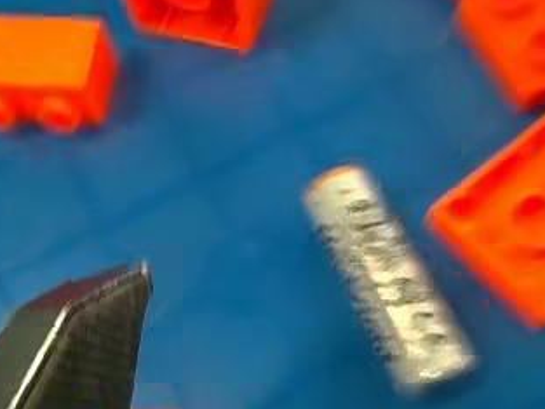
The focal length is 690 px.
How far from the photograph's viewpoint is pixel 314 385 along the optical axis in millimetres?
134

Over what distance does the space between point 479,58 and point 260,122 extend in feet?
0.18

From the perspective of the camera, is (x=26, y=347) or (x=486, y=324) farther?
(x=486, y=324)

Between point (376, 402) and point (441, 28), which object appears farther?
point (441, 28)

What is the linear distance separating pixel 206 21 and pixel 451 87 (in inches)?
2.41

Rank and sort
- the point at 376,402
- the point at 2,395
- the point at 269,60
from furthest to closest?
1. the point at 269,60
2. the point at 376,402
3. the point at 2,395

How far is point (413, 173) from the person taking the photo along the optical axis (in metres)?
0.15

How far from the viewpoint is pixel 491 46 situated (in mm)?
157

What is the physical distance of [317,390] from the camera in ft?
0.44

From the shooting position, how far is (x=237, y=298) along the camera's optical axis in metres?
0.14

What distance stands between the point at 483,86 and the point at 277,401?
0.09 meters

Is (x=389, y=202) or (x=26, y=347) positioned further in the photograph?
(x=389, y=202)

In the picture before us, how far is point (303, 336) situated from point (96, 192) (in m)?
0.06

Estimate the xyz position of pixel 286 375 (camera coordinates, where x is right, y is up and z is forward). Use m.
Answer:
(0.003, -0.034, 0.136)

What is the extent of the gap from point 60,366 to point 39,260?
0.09m

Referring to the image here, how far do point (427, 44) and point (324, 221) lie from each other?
5.7 centimetres

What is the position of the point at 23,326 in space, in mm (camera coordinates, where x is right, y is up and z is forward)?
(-27, -13, 75)

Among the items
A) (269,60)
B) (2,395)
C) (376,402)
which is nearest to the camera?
(2,395)

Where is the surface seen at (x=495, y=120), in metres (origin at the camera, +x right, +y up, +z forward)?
(0.051, 0.019, 0.157)

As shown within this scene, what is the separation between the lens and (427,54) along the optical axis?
0.549 feet

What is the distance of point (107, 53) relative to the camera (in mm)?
165

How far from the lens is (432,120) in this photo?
0.521ft

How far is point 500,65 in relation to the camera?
15.6 cm
